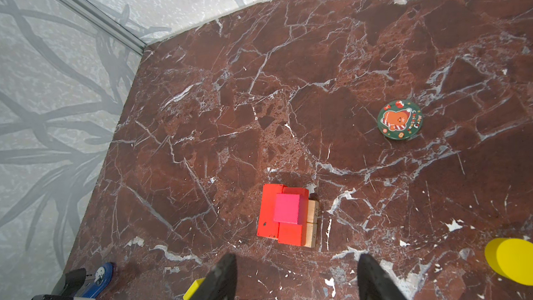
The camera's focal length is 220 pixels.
Query: Imagine wiping the image blank with a sideways stroke beginning at the right border. Does the round green badge vanish ahead of the centre point?
Result: Yes
Query: If the wrist camera were remounted upside down, on which side of the round green badge would the gripper show up in its photos, right or left?
Result: Right
